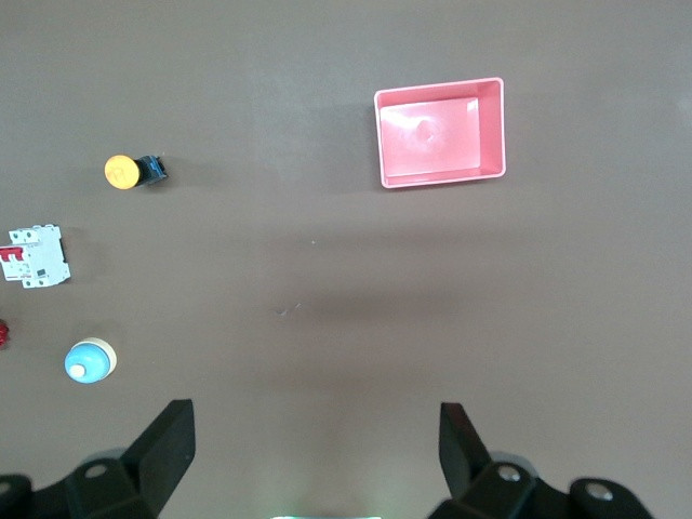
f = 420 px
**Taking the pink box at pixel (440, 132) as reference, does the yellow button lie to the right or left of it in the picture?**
left

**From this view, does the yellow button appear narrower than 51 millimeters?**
yes

